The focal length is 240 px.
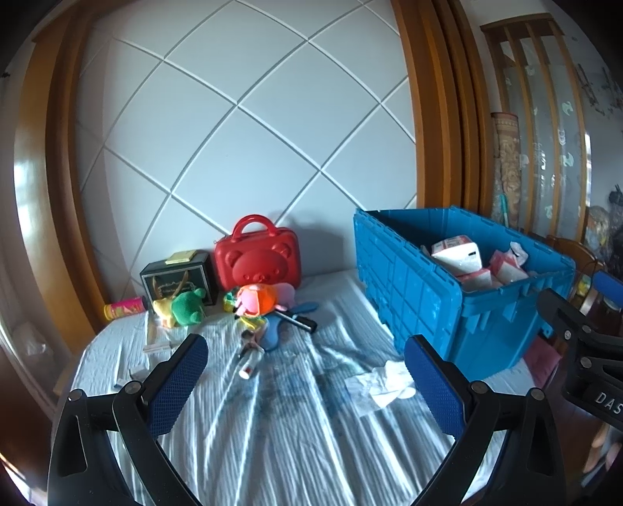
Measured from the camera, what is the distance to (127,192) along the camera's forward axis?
28.52 inches

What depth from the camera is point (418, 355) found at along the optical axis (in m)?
0.093

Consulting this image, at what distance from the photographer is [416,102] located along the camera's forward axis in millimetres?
760

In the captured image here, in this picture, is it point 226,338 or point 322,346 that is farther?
point 226,338

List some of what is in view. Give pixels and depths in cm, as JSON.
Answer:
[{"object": "black box", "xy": [179, 276], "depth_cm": 77.5}]

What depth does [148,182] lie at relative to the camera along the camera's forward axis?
2.427ft

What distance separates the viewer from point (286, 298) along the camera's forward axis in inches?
29.20

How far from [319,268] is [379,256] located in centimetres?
50.9

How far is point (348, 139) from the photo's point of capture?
85.7cm

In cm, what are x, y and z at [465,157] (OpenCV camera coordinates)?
(73.2, -50.4, 84.9)

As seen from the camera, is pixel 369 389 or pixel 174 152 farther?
pixel 174 152

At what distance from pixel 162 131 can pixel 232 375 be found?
0.872m

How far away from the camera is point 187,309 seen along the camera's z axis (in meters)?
0.699

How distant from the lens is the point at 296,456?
33.6 centimetres

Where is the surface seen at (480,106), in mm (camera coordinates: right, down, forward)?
(853, -782, 747)

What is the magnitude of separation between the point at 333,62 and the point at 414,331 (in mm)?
999

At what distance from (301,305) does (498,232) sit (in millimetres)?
676

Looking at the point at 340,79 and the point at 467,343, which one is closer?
the point at 467,343
